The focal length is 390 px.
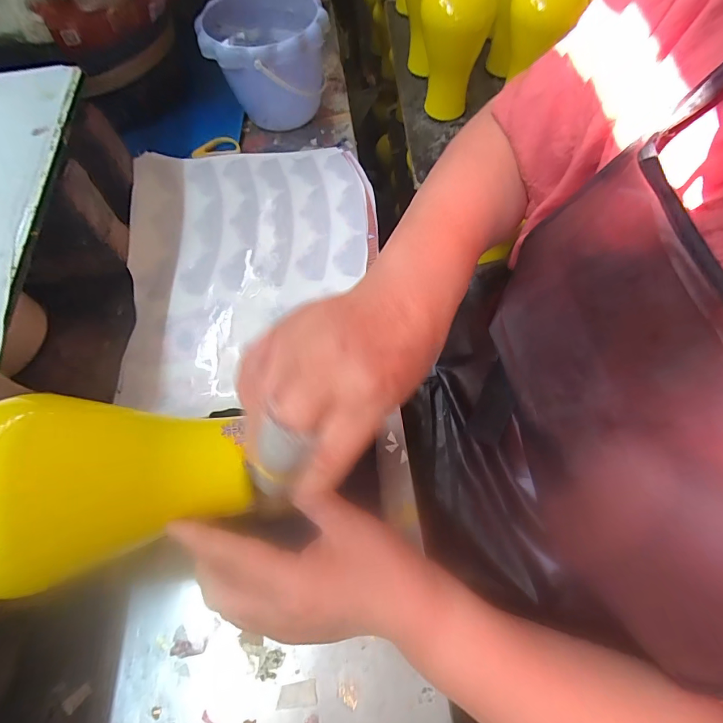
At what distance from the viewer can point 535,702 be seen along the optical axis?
0.649ft

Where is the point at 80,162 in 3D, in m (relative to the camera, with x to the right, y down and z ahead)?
(-0.265, -0.189, 0.386)

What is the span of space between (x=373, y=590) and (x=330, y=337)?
0.475 feet

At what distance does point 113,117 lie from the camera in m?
0.530

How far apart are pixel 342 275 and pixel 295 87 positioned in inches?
10.40

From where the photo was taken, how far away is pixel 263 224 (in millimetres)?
493

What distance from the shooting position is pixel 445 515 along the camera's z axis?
0.363 meters

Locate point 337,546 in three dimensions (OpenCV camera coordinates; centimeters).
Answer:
(-1.3, 10.7, 22.3)

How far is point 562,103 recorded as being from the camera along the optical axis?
0.783 feet

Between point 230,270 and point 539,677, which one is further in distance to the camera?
point 230,270

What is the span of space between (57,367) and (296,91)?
1.426 feet

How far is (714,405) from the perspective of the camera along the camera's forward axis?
0.492ft

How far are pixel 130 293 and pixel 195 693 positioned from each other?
1.256 ft

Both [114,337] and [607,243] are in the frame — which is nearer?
[607,243]

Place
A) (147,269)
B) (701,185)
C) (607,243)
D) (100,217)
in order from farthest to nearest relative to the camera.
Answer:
(147,269), (100,217), (607,243), (701,185)

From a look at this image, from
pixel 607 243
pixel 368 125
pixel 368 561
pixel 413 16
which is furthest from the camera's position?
pixel 368 125

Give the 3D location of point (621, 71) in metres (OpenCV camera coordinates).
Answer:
(0.136, -0.151, 0.195)

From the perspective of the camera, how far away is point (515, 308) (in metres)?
0.260

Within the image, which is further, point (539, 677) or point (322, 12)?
point (322, 12)

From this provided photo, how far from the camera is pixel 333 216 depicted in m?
0.489

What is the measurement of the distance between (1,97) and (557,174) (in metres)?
0.517

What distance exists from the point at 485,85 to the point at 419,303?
76.0cm

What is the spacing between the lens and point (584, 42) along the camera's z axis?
0.714ft
